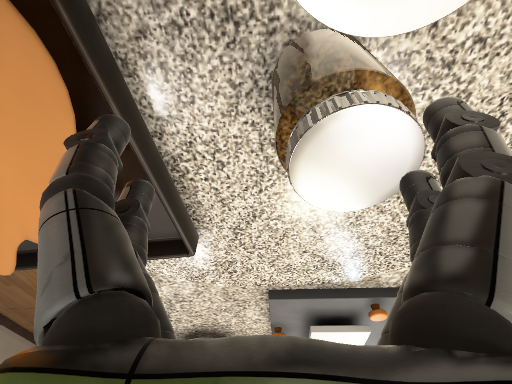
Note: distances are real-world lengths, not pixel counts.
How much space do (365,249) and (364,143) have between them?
442 mm

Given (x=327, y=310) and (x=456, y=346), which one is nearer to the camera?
(x=456, y=346)

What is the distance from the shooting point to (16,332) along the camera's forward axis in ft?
10.737

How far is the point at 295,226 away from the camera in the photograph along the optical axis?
1.740ft

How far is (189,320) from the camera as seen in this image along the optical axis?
84.0 centimetres

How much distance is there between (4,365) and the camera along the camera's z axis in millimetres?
35

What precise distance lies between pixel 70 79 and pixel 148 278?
35.3cm

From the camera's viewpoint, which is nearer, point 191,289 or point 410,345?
point 410,345

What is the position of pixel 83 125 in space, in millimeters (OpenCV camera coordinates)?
(-245, -94, 381)

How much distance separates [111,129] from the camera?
0.114m

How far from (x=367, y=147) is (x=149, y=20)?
276 mm

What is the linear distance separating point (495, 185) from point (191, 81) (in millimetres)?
344

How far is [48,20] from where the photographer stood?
296 mm

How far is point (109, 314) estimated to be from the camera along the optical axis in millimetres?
44

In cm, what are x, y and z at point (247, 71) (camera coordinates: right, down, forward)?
(-1.1, -15.0, 33.5)

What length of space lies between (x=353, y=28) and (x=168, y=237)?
469 millimetres

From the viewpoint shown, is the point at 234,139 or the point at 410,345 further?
the point at 234,139

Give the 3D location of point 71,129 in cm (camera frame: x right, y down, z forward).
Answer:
(-18.8, -6.4, 27.5)

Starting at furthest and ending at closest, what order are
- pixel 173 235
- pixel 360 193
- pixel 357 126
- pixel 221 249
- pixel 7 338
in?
1. pixel 7 338
2. pixel 221 249
3. pixel 173 235
4. pixel 360 193
5. pixel 357 126

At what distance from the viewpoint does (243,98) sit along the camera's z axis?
0.359 meters

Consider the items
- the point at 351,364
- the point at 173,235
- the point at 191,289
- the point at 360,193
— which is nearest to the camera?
the point at 351,364

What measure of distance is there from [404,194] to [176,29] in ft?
0.993

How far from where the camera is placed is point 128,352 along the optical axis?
37 millimetres
